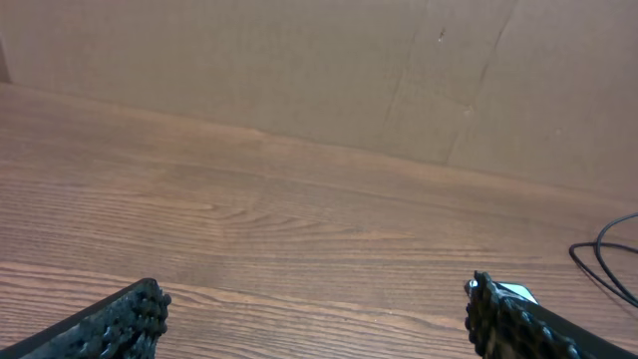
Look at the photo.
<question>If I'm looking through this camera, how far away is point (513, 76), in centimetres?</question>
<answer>58</answer>
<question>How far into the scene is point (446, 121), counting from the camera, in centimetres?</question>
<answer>62</answer>
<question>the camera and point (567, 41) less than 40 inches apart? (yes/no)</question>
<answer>yes</answer>
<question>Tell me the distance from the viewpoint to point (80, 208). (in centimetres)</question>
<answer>34</answer>
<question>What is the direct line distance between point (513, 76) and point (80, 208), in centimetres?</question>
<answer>68</answer>
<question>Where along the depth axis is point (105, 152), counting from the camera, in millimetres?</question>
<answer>444</answer>
